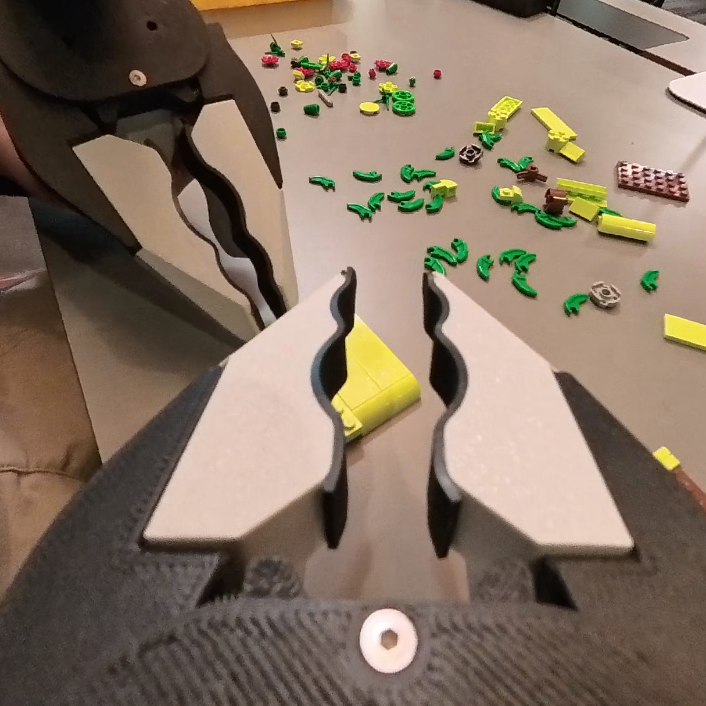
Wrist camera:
Query: closest to cam between point 492,200 and the block located at 377,377?
Result: The block located at 377,377.
Query: depth check: point 649,39 vs point 311,388, which is farther
Result: Point 649,39.
Query: How far away does point 633,377 sit from the point where this was shot (centimeters)?
Result: 21.4cm.
Query: Depth to point 158,118, please. Give it in centimeters.
Result: 19.4cm.
Query: Distance of point 389,530 from the lens (centimeters)?
Result: 17.4cm.
